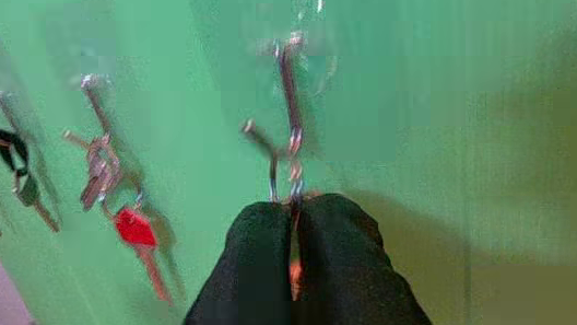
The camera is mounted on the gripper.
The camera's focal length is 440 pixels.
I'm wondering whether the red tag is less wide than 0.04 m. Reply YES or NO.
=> YES
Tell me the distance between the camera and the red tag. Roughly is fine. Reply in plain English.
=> Looks like 0.17 m.
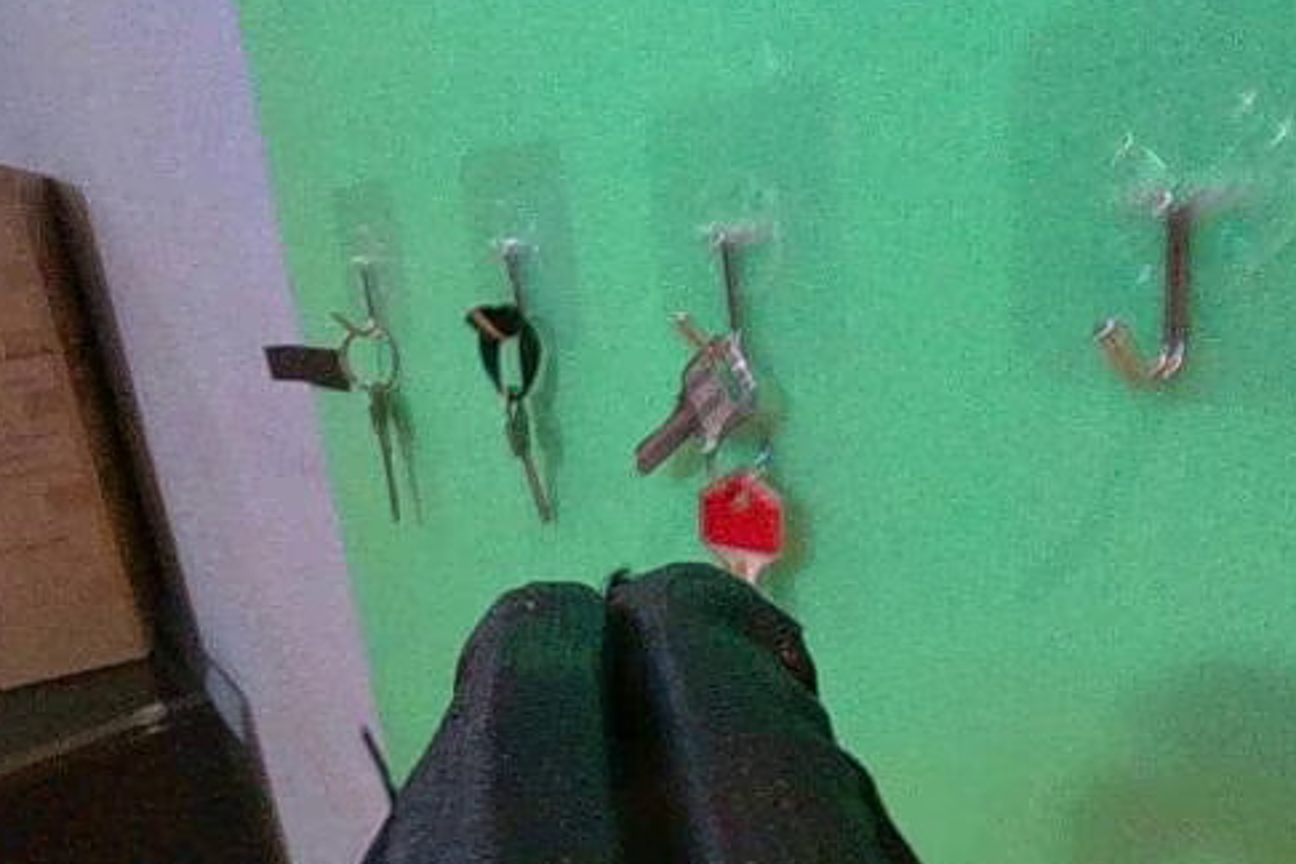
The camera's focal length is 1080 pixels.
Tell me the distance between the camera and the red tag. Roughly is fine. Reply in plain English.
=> Looks like 0.22 m.
